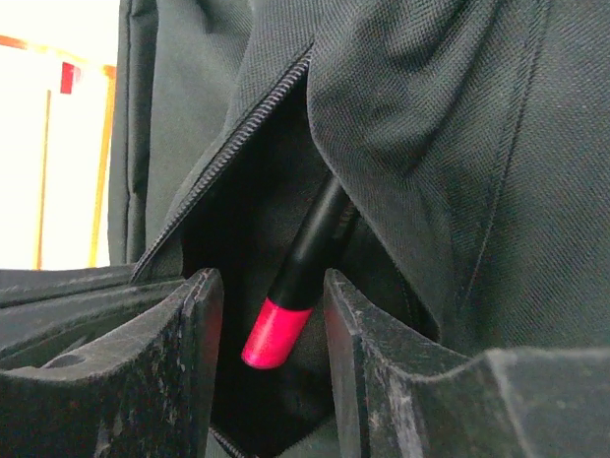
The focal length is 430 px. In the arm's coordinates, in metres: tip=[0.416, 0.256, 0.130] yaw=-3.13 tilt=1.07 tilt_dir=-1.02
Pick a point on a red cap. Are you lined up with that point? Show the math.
Red cap: at (279, 324)
Where the gripper would land, going straight down: (298, 274)
Offset right in the picture ≈ -0.007 m
Offset up in the picture ≈ -0.020 m
Picture right, in the arm's axes = (cos(yaw), sin(yaw)) = (cos(-3.13), sin(-3.13)) = (-1.000, -0.012)
Picture up, in the arm's axes = (-sin(yaw), cos(yaw)) = (0.012, -1.000)
Move = offset right × picture right + offset up × picture up = -0.007 × (-1.000, -0.012) + (-0.020) × (0.012, -1.000) = (0.007, 0.020) m
Target = tip + move = (0.416, 0.256) + (0.007, 0.020) = (0.423, 0.276) m
Distance to move = √(0.007² + 0.020²) = 0.021 m
Lined up (within 0.02 m)? 0.021 ≥ 0.02, so no
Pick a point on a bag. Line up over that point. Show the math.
Bag: at (491, 105)
Where the gripper would land, going straight down: (298, 274)
Offset right in the picture ≈ 0.061 m
Offset up in the picture ≈ 0.056 m
Picture right, in the arm's axes = (cos(yaw), sin(yaw)) = (cos(-3.13), sin(-3.13)) = (-1.000, -0.012)
Picture up, in the arm's axes = (-sin(yaw), cos(yaw)) = (0.012, -1.000)
Move = offset right × picture right + offset up × picture up = 0.061 × (-1.000, -0.012) + 0.056 × (0.012, -1.000) = (-0.060, -0.057) m
Target = tip + move = (0.416, 0.256) + (-0.060, -0.057) = (0.356, 0.199) m
Distance to move = √((-0.060)² + (-0.057)²) = 0.083 m
Lined up to begin with (within 0.02 m)? 0.083 ≥ 0.02, so no
